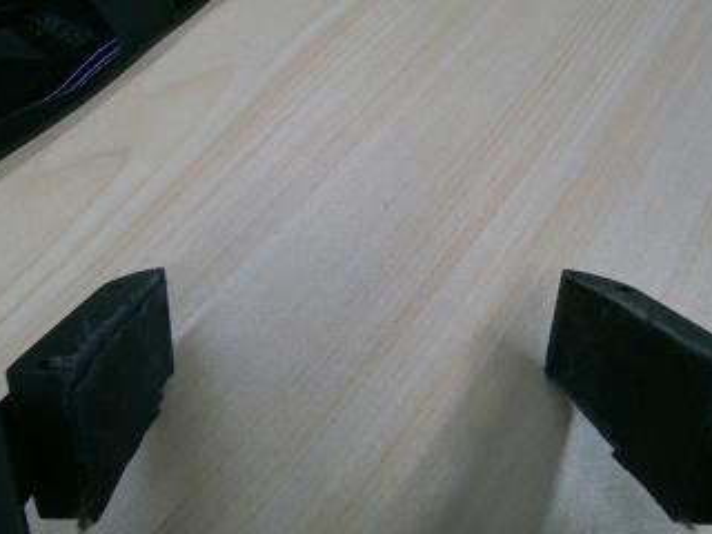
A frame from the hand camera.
the point at (x=572, y=203) camera distance:
128 mm.
Distance (the point at (x=572, y=203), the point at (x=650, y=459)):
72 mm.
3D distance between the point at (x=119, y=212) and the point at (x=523, y=305):
100 mm.
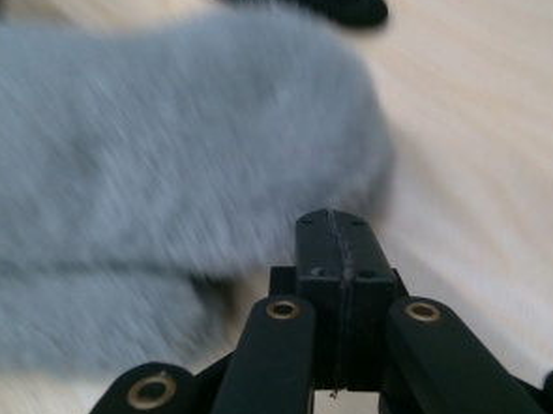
the point at (x=147, y=133) camera distance:
131 mm.
Distance (the point at (x=147, y=133), the point at (x=428, y=105)):
112 mm.
3D distance between the point at (x=300, y=362) and the point at (x=495, y=64):
167 mm.
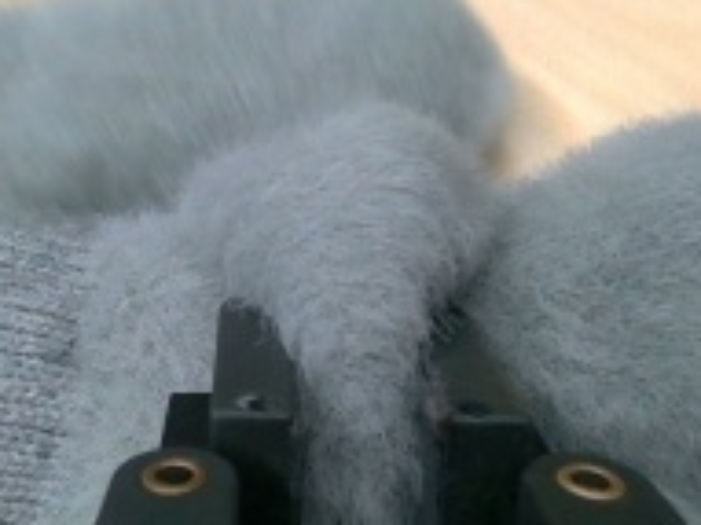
the point at (x=570, y=134) camera distance:
204 mm.
Distance (the point at (x=288, y=468), the point at (x=45, y=64)):
152 mm.
3D distance between the point at (x=170, y=148) and the point at (x=427, y=372):
111 mm.
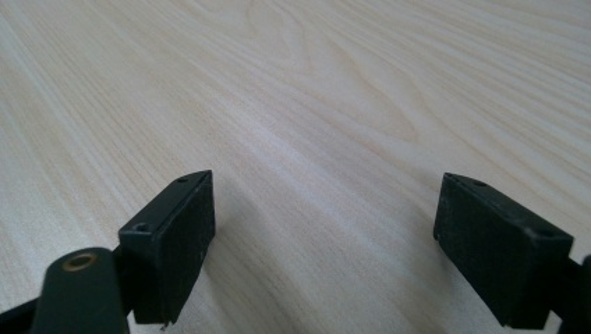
the point at (x=265, y=287) camera distance:
98 mm.
Distance (the point at (x=555, y=302), the point at (x=265, y=287)):
73 mm.
3D distance between the point at (x=397, y=201) and the point at (x=524, y=27):
127 mm.
